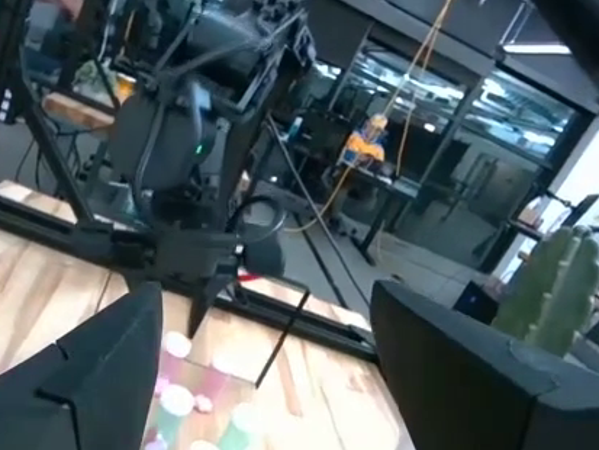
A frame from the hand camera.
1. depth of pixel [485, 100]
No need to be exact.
Roughly 504 centimetres from the viewpoint.
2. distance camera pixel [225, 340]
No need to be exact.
Maybe 67 centimetres.
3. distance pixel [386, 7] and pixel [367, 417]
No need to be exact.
I get 456 centimetres.
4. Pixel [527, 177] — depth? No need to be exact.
Somewhere near 533 centimetres.
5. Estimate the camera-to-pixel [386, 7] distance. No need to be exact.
Close to 455 centimetres.
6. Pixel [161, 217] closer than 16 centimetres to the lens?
no
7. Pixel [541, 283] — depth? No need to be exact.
Pixel [541, 283] sits about 47 centimetres away.
